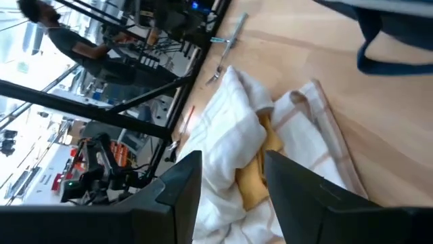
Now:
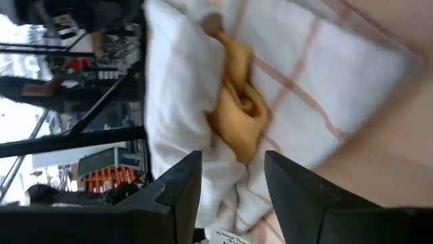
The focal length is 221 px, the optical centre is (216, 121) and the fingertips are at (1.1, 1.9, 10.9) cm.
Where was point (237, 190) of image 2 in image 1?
[231, 225]
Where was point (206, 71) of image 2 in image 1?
[250, 145]
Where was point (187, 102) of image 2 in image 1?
[230, 159]
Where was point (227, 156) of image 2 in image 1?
[237, 201]
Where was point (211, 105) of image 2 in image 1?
[242, 165]
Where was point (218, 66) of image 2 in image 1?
[258, 145]
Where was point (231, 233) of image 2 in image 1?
out of view
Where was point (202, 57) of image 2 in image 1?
[251, 137]
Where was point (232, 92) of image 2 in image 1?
[259, 163]
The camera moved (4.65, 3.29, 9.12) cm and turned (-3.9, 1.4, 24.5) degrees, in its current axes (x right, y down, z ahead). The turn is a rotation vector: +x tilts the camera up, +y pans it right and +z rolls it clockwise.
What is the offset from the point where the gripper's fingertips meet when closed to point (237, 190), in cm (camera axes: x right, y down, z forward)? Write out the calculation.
Same point in image 1: (231, 225)
Lens distortion: small
Without the rotation = (231, 225) rotated by (3.9, -1.4, -24.5) degrees = (263, 193)
Shift in x = 263 − 237 = 26 px
Pixels from centre = 263 − 216 = 47 px
Depth = (focal length × move right − pixels from centre × move ahead) ÷ shift = (221 × 4.65 − 47 × 9.12) ÷ 26 = (1027.65 − 428.64) ÷ 26 = 599.01 ÷ 26 = 23.0 cm
Right of the camera = (x − centre x) × depth ÷ focal length = (237 − 216) × 23.0 ÷ 221 = 2.2 cm
Down from the camera = (y − centre y) × depth ÷ focal length = (190 − 121) × 23.0 ÷ 221 = 7.2 cm
From the fingertips = (right, down, depth) − fingertips = (2.2, 7.2, 23.0) − (1.1, 1.9, 10.9) = (1.1, 5.3, 12.1) cm
Between the fingers? no
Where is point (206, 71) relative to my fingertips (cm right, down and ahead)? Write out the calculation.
Same point in image 1: (250, 145)
Lens distortion: small
Without the rotation = (250, 145) rotated by (3.9, -1.4, -24.5) degrees = (248, 115)
Shift in y = 115 − 71 = 44 px
Pixels from centre = 115 − 121 = -6 px
Depth = (focal length × move down − pixels from centre × move ahead) ÷ shift = (221 × 3.29 − (-6) × 9.12) ÷ 44 = (727.09 − (-54.72)) ÷ 44 = 781.81 ÷ 44 = 17.8 cm
Right of the camera = (x − centre x) × depth ÷ focal length = (206 − 216) × 17.8 ÷ 221 = -0.8 cm
Down from the camera = (y − centre y) × depth ÷ focal length = (71 − 121) × 17.8 ÷ 221 = -4.0 cm
From the fingertips = (right, down, depth) − fingertips = (-0.8, -4.0, 17.8) − (1.1, 1.9, 10.9) = (-1.9, -5.9, 6.9) cm
Between the fingers? no
